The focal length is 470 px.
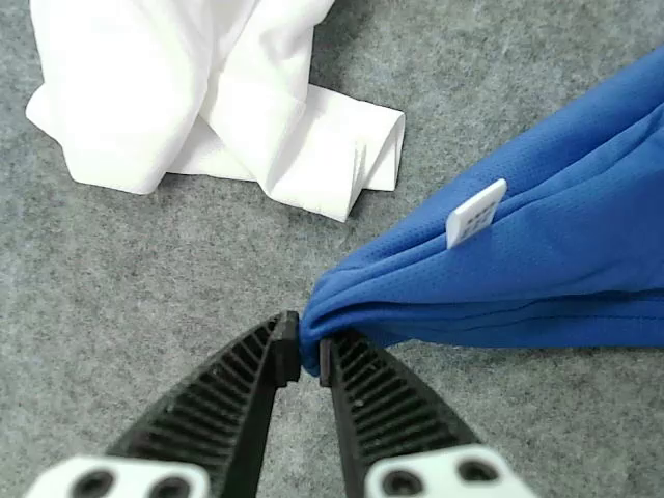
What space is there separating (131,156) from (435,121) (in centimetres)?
11.1

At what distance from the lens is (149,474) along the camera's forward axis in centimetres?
7.2

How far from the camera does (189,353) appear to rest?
19.0 centimetres

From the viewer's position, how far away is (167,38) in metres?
0.148

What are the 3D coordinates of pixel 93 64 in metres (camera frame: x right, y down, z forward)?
(-0.077, -0.061, 0.161)

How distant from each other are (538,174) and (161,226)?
0.138 m

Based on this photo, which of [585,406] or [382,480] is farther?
[585,406]

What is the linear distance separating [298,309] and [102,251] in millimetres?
84

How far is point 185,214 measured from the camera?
0.188 m

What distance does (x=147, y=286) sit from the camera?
0.191 m

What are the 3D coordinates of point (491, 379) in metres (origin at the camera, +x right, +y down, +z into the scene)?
(0.063, 0.050, 0.176)

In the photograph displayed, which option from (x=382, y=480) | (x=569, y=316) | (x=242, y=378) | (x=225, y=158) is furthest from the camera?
(x=225, y=158)

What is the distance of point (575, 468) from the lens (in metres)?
0.174

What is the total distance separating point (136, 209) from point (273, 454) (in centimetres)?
11.2

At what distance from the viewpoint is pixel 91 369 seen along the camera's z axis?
19.6 cm

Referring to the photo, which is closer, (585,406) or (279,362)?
(279,362)

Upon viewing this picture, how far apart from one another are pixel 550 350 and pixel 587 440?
36mm

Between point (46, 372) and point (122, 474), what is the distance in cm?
15.3

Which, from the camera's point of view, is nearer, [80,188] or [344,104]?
[344,104]

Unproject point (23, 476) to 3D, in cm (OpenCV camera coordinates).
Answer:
(-12.8, 10.0, 20.2)

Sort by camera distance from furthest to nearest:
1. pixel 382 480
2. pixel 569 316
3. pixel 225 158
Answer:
1. pixel 225 158
2. pixel 569 316
3. pixel 382 480

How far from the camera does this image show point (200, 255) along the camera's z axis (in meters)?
0.188

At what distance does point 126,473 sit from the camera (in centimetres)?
7.2
